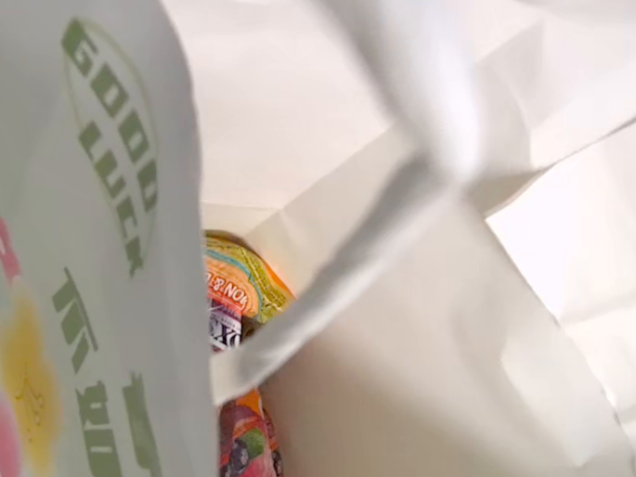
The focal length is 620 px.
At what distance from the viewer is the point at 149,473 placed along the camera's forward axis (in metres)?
0.082

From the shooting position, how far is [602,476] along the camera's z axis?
0.600 feet

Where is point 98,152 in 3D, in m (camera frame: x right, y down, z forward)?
(-0.032, -0.011, 0.089)

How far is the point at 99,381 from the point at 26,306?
0.045 m

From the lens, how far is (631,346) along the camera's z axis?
169 millimetres

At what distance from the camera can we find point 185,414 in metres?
0.074

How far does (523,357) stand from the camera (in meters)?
0.193

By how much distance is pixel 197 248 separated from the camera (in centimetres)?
7.3

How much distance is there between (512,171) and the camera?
17.1cm

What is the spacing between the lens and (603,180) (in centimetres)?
15.7

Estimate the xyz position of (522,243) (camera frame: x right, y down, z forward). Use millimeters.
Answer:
(51, 3, 174)

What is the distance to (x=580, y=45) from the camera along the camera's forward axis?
14.0 cm

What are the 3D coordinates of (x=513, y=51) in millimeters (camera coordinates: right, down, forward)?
(39, -35, 150)

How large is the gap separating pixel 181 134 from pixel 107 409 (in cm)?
4.5
